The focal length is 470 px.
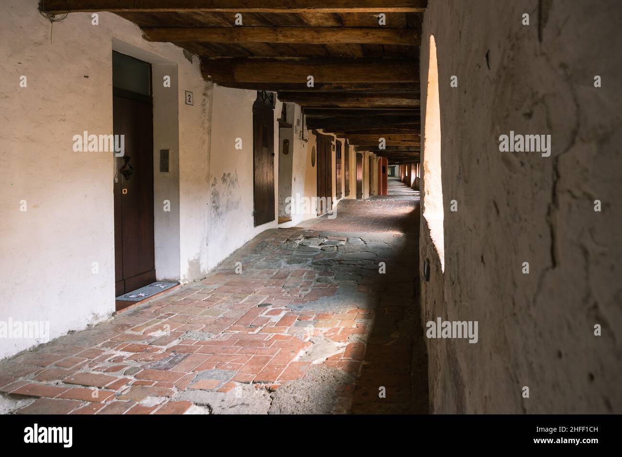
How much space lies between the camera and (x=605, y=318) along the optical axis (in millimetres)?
535

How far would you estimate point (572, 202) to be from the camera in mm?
618

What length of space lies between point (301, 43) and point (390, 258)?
3.15m

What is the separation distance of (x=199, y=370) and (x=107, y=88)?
2.88m

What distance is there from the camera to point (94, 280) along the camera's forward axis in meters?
4.44

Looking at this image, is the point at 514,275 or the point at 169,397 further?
the point at 169,397

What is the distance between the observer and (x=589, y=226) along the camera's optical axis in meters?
0.58

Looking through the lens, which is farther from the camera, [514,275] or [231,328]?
[231,328]

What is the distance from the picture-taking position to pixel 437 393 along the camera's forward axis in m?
2.20

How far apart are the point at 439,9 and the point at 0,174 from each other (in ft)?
10.6

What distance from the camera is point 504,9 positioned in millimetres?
917

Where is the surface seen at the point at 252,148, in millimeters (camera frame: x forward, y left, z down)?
(7977, 992, -1368)

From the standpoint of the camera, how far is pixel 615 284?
519 mm

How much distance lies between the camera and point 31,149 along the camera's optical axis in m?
3.71

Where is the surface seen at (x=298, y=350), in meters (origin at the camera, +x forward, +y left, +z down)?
(3.68, 0.10, 0.96)

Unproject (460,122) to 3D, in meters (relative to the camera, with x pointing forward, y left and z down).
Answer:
(1.57, -0.50, -0.36)

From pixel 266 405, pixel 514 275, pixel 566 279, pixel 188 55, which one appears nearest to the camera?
pixel 566 279

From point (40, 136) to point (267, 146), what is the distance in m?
5.11

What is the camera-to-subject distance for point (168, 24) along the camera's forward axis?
4.87m

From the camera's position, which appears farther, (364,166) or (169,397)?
(364,166)

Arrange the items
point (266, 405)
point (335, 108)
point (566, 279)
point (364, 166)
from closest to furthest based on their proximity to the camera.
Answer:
point (566, 279), point (266, 405), point (335, 108), point (364, 166)

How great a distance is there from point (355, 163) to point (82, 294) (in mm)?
15664
